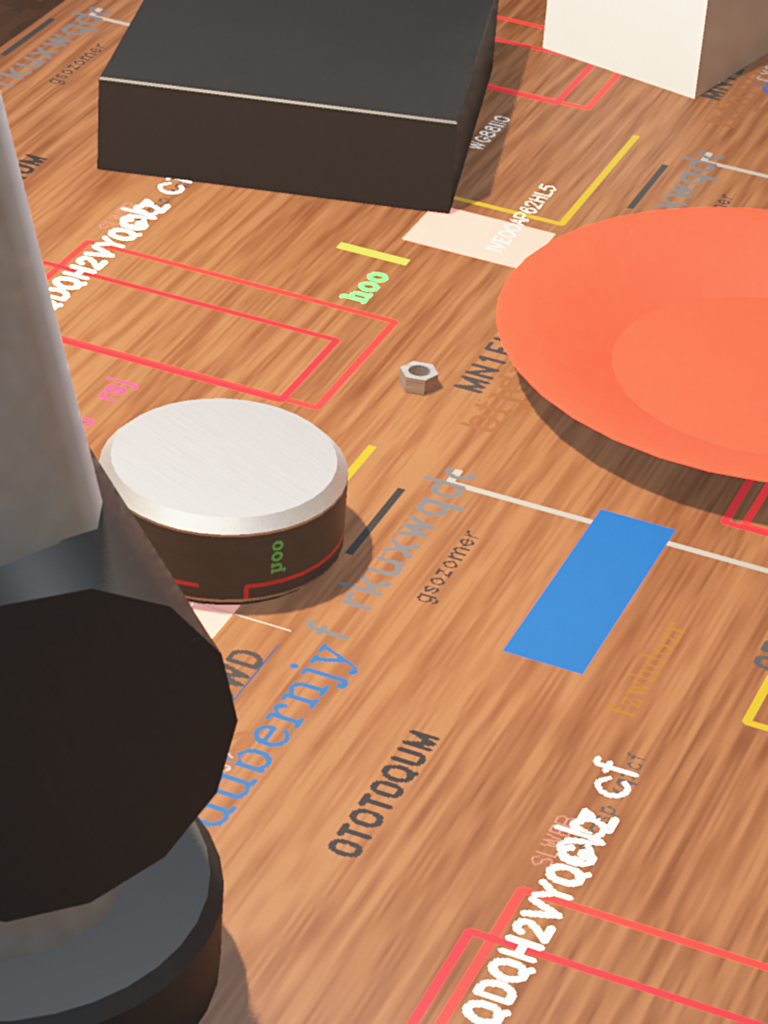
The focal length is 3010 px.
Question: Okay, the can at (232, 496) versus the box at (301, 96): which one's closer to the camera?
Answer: the can

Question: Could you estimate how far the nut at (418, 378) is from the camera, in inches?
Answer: roughly 45 inches

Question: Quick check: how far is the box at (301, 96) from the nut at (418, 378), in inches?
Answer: roughly 7 inches

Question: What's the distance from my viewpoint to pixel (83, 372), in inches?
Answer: roughly 45 inches

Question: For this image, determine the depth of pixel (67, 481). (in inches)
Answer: roughly 29 inches

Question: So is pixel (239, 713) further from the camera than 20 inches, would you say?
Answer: yes

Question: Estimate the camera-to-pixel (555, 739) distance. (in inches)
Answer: roughly 38 inches

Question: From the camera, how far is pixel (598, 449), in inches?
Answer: roughly 44 inches

